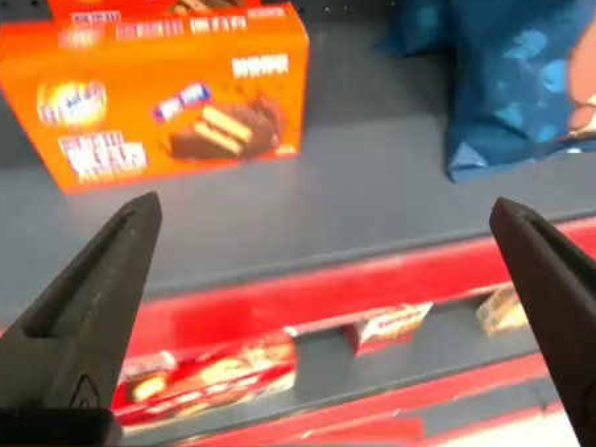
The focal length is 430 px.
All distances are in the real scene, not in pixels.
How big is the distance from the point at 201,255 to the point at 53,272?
0.086 meters

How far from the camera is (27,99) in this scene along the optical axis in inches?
8.96

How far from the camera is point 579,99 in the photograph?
0.293 metres

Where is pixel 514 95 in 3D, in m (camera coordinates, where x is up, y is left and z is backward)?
(0.088, -0.148, -0.294)

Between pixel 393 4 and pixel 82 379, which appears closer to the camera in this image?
pixel 82 379

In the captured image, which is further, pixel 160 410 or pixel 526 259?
pixel 160 410

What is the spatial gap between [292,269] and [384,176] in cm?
10.7

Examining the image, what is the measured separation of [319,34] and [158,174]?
0.769 feet

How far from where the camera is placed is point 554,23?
27.1 cm

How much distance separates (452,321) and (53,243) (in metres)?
0.610

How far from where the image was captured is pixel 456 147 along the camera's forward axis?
327 millimetres

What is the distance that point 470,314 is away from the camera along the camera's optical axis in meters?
0.712

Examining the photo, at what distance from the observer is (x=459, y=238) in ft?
0.961

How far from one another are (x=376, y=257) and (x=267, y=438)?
0.454 metres

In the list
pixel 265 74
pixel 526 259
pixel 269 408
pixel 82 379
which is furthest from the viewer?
pixel 269 408

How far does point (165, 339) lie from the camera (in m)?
0.268

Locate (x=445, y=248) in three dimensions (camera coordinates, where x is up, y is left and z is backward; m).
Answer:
(-0.017, -0.098, -0.289)

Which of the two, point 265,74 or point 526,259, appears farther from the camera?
point 265,74

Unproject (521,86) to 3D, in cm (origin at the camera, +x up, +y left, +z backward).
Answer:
(9.3, -15.1, -29.1)

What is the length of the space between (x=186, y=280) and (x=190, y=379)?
1.008 feet

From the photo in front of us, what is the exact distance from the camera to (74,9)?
326 mm

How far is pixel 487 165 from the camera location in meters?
0.327

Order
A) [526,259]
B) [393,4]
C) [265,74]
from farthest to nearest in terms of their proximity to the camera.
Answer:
[393,4] → [265,74] → [526,259]
